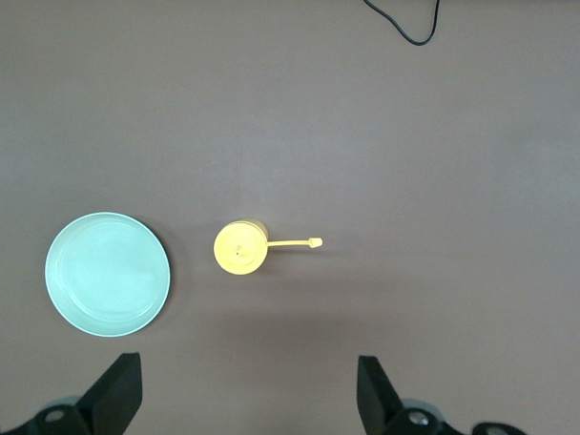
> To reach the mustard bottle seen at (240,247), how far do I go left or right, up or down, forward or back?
left: 0.029 m; up: 0.009 m; forward: 0.268 m
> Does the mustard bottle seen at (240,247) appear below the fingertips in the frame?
no
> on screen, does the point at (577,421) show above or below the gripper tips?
below
